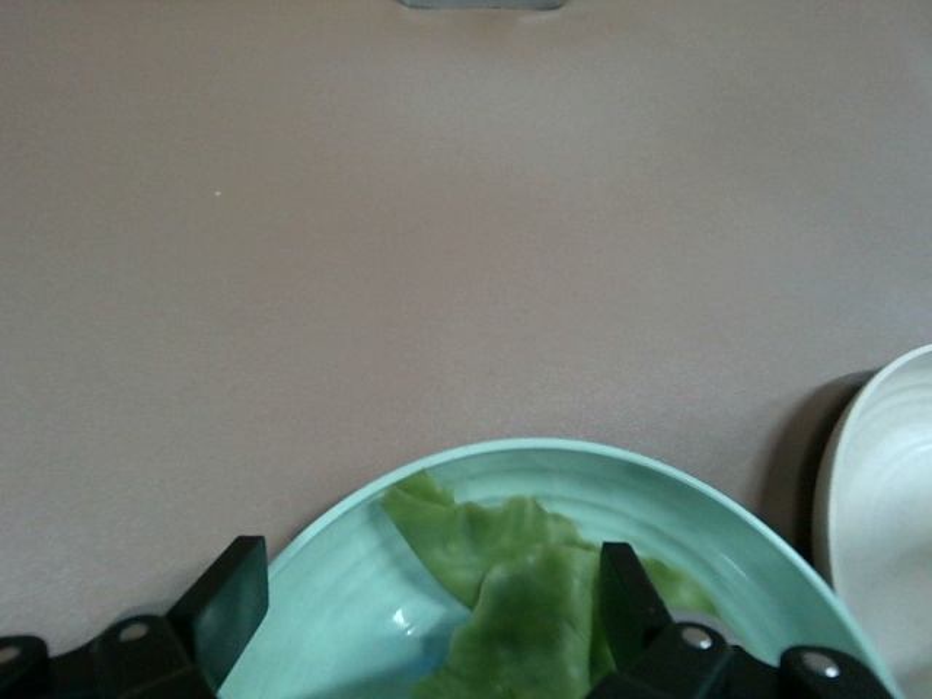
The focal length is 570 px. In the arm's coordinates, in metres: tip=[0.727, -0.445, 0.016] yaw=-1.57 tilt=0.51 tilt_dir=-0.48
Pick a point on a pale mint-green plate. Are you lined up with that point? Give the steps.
Pale mint-green plate: pixel (360, 622)
Spot straight below the gripper: (435, 569)
Error right in the picture ≈ -0.020 m
Error up in the picture ≈ -0.014 m
Picture right, in the arm's axes = (cos(yaw), sin(yaw)) = (cos(-1.57), sin(-1.57)) = (0.001, -1.000)
Picture up, in the arm's axes = (-sin(yaw), cos(yaw)) = (1.000, 0.001)
Move = error right × picture right + error up × picture up = -0.020 × (0.001, -1.000) + (-0.014) × (1.000, 0.001) = (-0.014, 0.020) m
Goal = tip + move = (0.727, -0.445) + (-0.014, 0.020) = (0.713, -0.425) m
Distance to move = √((-0.014)² + 0.020²) = 0.024 m
Lined up (within 0.02 m)? 0.024 ≥ 0.02, so no
